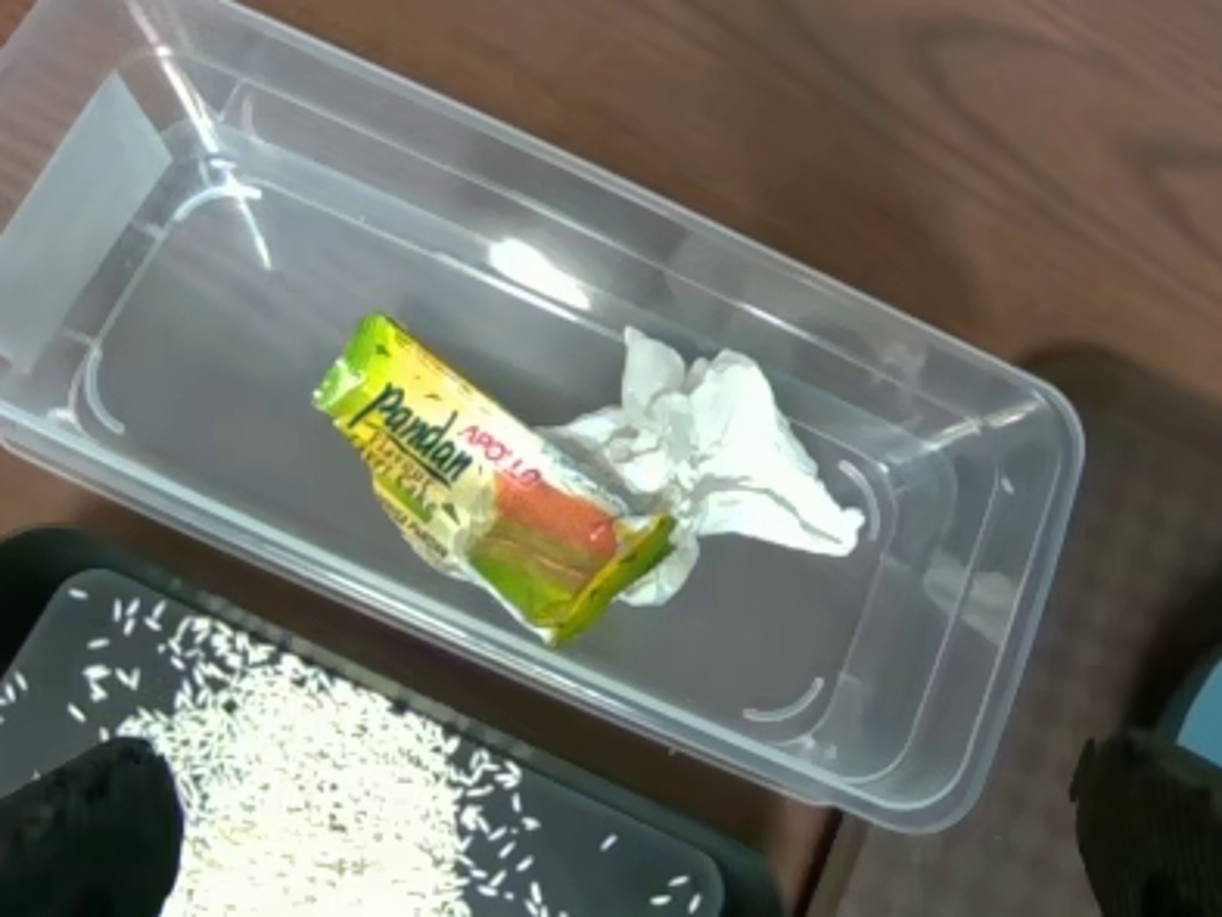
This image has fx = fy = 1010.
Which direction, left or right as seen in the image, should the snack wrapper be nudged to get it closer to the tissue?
right

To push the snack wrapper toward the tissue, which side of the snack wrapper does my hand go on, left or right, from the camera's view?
left

